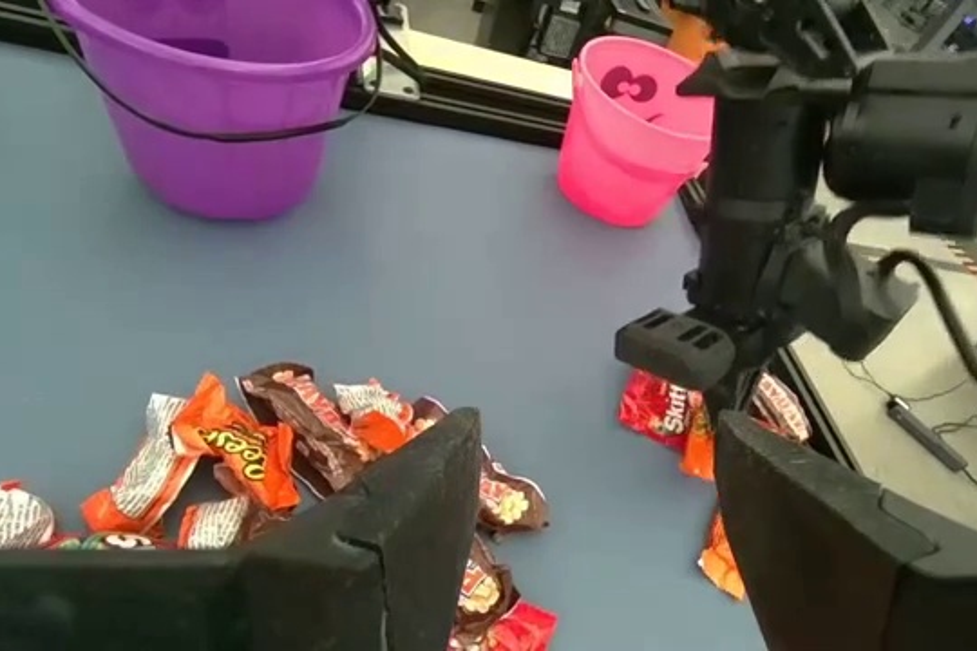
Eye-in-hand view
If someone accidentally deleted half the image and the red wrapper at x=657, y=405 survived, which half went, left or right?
left
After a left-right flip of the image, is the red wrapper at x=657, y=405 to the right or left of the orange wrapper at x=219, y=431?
left
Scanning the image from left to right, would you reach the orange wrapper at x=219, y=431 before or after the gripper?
before
